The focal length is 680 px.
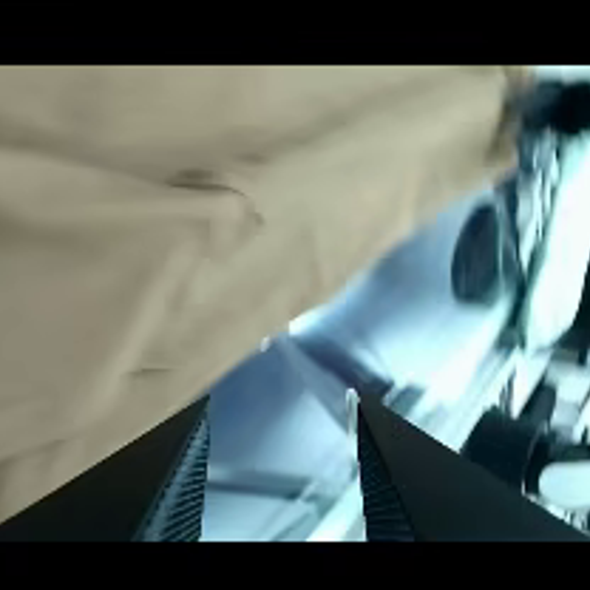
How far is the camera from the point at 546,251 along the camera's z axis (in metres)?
0.87

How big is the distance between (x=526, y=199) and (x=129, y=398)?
60.0 cm

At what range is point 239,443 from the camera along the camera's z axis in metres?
0.43

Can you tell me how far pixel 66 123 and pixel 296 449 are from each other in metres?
0.30

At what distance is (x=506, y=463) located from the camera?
2.519ft

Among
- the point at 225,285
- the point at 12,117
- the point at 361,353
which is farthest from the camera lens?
the point at 361,353

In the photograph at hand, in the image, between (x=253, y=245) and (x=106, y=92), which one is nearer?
(x=106, y=92)

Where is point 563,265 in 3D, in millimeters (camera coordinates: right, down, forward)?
(354, -39, 909)

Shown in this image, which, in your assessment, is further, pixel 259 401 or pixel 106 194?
pixel 259 401

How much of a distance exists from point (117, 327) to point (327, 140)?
19.0 cm

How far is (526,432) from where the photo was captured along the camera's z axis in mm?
780

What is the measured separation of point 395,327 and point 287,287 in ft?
0.60

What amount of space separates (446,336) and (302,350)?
0.918 ft

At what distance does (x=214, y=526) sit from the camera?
0.42 m

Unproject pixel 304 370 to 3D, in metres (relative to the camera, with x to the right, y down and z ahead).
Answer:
(0.007, 0.053, 0.476)

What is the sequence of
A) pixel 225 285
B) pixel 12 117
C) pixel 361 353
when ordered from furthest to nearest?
pixel 361 353 > pixel 225 285 > pixel 12 117

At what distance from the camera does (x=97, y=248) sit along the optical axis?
29.7cm

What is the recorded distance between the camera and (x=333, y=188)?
1.473ft

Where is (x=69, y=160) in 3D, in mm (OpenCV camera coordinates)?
(-91, -55, 275)

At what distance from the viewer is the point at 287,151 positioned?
1.305 feet

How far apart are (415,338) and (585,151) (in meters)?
0.38

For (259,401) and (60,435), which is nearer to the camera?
(60,435)

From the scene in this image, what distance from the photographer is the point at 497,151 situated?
0.70 m
